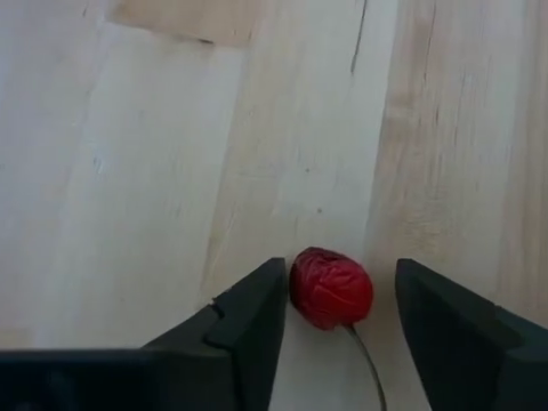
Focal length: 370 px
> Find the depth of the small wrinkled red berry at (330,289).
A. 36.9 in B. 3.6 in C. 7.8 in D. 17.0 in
B.
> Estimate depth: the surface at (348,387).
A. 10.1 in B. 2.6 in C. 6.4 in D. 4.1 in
D.
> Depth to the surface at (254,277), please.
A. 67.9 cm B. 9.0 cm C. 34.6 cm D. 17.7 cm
B.
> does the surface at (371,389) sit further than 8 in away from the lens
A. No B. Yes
A.
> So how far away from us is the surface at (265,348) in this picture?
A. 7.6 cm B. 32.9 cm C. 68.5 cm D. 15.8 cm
A.
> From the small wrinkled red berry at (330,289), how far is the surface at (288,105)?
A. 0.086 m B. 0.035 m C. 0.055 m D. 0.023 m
C.
